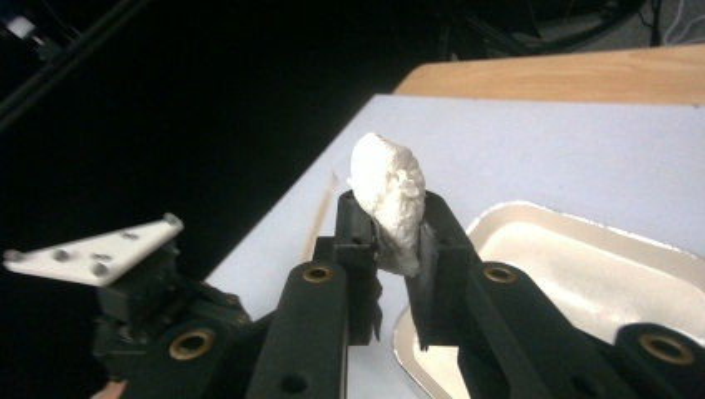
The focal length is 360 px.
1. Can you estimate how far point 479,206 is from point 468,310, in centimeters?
26.0cm
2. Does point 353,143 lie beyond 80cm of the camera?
nope
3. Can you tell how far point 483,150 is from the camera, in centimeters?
36.1cm
